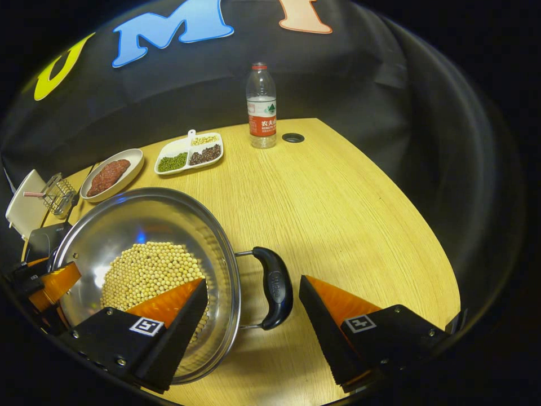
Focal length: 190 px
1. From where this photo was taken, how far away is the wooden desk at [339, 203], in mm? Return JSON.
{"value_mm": 274}
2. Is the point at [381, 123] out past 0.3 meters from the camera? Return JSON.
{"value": true}
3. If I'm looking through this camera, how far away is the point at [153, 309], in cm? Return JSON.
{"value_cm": 7.6}
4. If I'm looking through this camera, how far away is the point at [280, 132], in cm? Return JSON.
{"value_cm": 45.4}
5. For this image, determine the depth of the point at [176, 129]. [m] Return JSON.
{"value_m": 0.456}
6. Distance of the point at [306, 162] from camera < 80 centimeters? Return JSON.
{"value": true}
